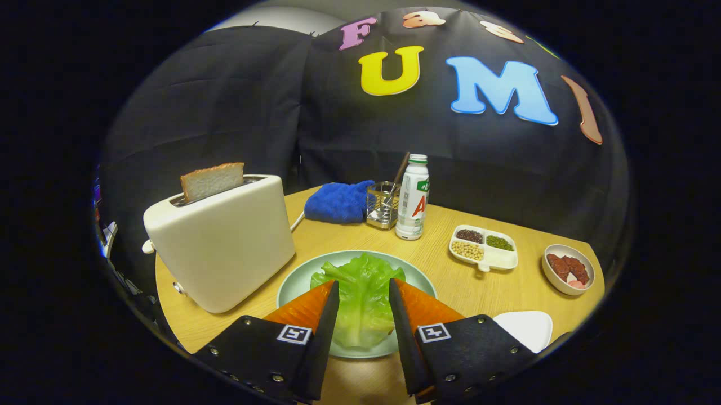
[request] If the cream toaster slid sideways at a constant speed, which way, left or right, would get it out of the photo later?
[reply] Right
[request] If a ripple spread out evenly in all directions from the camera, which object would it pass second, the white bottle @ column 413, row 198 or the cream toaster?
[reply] The white bottle
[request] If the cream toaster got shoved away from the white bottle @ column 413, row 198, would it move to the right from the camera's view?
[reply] No
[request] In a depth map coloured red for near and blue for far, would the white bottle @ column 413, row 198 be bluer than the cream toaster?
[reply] Yes
